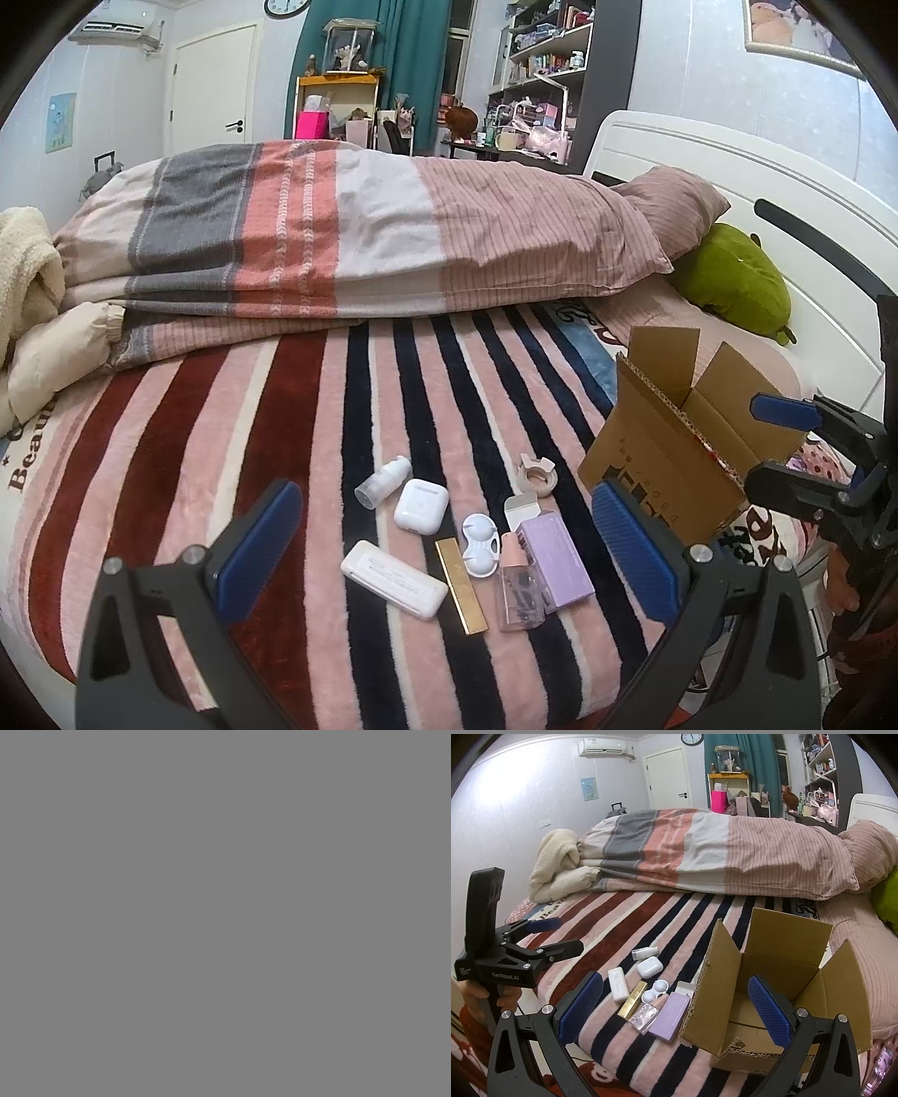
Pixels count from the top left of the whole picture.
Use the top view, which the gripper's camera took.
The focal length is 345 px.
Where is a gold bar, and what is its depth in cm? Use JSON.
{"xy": [460, 584], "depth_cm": 24.2}
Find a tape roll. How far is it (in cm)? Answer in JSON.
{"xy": [537, 475], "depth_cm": 34.9}
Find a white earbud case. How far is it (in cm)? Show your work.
Position in the image: (421, 504)
Edge pixels: (399, 500), (444, 515)
Span in pixels = √((444 - 399)² + (515 - 500)²) = 47 px
Real span ≈ 4.3 cm
Distance from the camera = focal length × real span / span in pixels = 345 × 4.3 / 47 = 31.6 cm
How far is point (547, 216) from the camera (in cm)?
54.7
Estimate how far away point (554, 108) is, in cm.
149.8
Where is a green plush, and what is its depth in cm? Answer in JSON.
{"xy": [736, 280], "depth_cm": 52.1}
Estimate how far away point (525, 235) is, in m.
0.532
